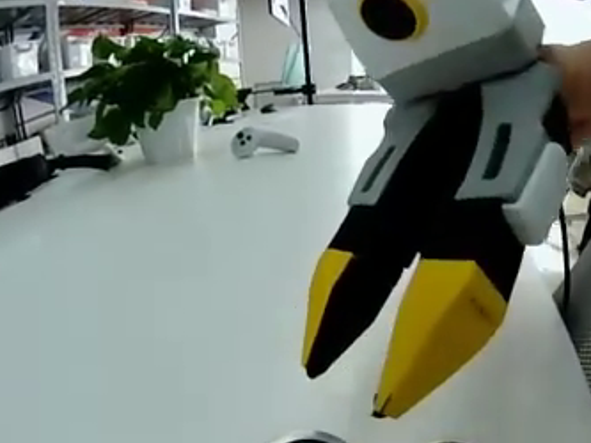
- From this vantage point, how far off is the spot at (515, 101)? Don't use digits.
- Four inches
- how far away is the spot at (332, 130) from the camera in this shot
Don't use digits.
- Thirty-eight inches
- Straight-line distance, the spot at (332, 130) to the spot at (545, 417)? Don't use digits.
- Thirty-five inches
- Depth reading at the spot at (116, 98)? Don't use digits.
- Twenty-seven inches
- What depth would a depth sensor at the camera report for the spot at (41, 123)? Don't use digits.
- Ninety-four inches
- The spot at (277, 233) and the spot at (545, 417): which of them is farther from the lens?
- The spot at (277, 233)
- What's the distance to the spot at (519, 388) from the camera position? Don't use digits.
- Six inches
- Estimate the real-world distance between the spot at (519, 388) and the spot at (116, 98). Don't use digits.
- Thirty-one inches
